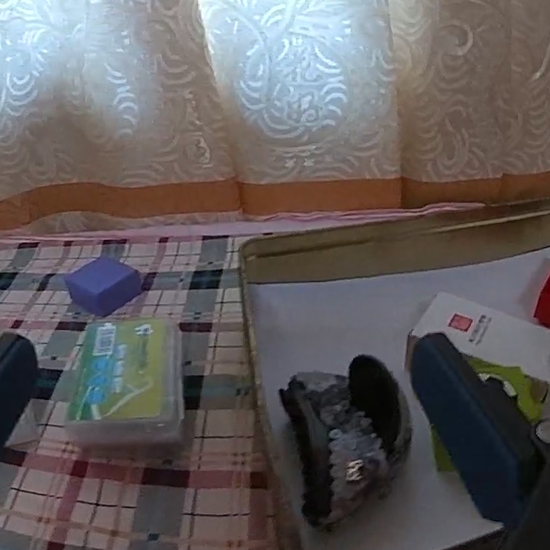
How wide is the purple block where the fingers would close on it? Answer: Around 4.7 centimeters.
Tell me how far into the scene the purple block sits, measured from the camera. Answer: Around 28.9 centimeters.
